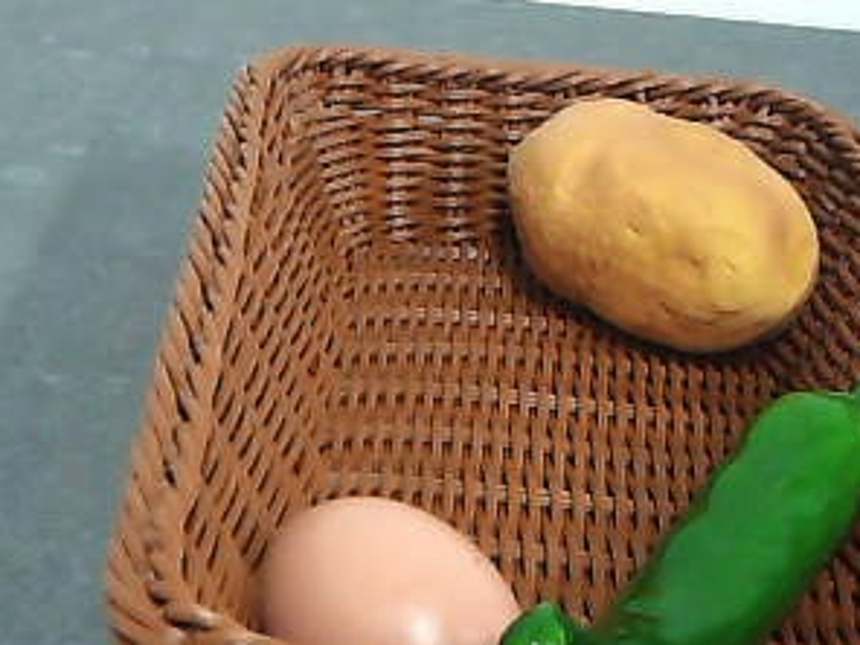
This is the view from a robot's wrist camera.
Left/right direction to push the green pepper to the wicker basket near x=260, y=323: left.
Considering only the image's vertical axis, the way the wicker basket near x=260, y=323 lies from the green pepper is up.
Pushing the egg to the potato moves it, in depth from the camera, farther
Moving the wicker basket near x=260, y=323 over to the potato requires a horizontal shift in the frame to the right.
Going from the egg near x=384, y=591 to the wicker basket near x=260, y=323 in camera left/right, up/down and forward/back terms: 1.1 inches left, 2.1 inches up and 2.9 inches forward.
